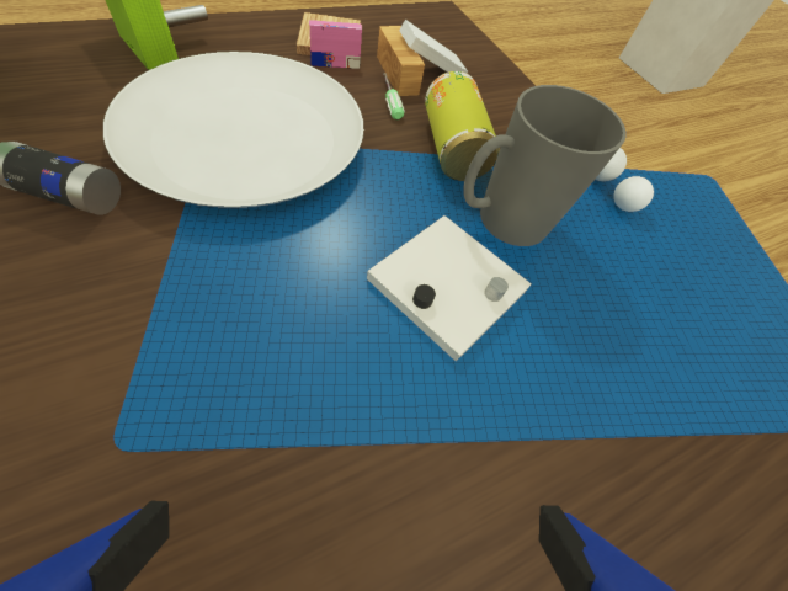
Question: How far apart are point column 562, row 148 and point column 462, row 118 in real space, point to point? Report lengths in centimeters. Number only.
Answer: 15

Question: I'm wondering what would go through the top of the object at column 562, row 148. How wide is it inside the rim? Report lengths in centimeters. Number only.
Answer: 9

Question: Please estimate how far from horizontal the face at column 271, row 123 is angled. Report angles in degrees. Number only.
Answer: 0

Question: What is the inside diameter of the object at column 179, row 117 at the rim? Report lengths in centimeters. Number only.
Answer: 26

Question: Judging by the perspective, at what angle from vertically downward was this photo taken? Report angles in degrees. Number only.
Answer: 33

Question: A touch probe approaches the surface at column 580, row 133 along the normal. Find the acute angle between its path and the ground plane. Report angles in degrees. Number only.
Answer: 3

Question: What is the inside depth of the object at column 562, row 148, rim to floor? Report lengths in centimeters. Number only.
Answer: 12

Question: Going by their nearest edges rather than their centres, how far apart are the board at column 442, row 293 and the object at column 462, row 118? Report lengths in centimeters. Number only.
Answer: 6

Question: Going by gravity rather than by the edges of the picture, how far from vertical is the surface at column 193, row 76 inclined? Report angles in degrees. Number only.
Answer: 53

